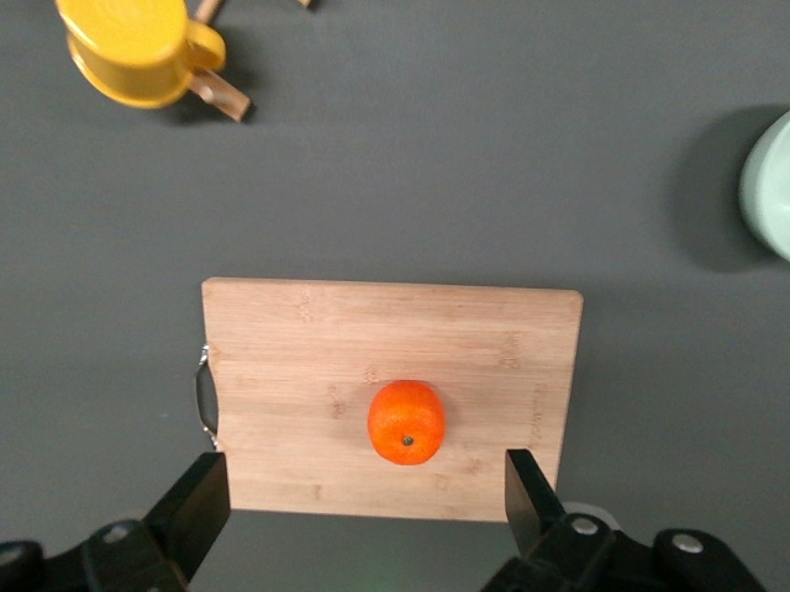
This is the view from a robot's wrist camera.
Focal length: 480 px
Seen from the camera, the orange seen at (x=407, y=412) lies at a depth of 390 mm.
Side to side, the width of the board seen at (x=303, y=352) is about 326 mm.
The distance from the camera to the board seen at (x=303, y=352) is 434 mm.
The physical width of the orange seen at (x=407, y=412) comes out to 64 mm.
